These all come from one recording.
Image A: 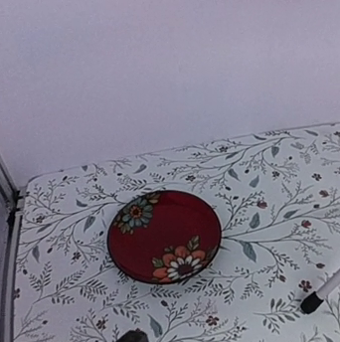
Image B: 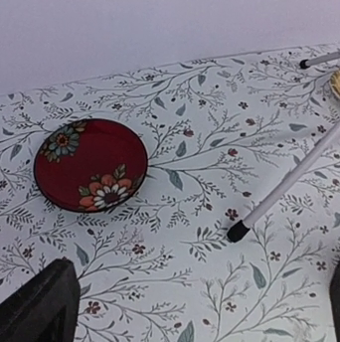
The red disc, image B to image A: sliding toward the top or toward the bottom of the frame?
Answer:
toward the bottom
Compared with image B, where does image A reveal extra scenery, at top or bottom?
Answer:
top
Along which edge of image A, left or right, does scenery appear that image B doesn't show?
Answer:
left
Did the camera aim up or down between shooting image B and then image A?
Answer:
up
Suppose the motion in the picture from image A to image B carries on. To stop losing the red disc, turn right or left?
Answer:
left
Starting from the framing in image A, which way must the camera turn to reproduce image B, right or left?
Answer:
right
